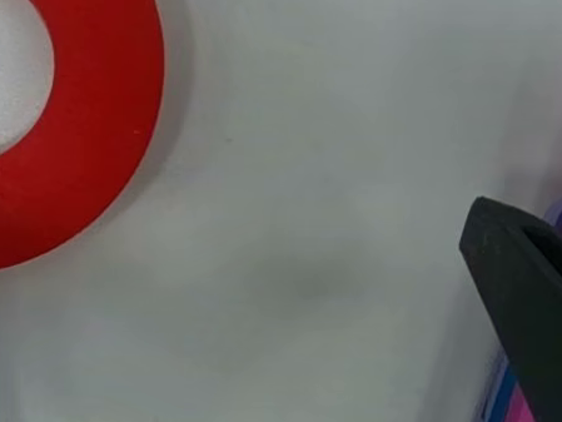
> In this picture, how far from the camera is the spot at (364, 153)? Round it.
6 inches
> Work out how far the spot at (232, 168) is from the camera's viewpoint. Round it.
6 inches
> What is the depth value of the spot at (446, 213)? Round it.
6 inches
